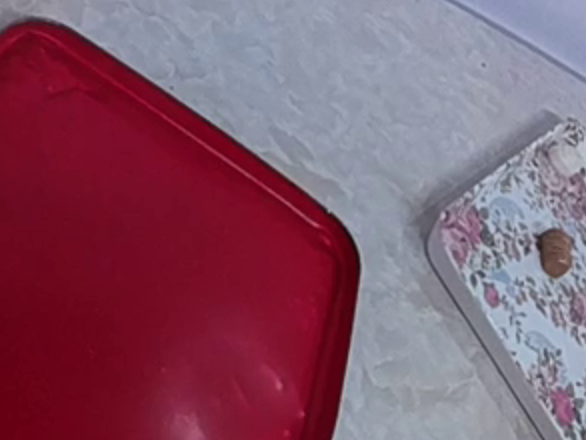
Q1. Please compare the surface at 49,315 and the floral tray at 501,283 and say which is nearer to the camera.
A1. The surface at 49,315

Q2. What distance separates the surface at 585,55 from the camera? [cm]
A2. Roughly 70.9 centimetres

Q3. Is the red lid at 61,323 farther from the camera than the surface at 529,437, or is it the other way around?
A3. The surface at 529,437

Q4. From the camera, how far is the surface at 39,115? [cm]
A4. Roughly 26.1 centimetres

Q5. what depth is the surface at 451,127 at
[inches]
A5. Roughly 17.9 inches

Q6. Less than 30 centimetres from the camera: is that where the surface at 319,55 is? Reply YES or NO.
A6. NO

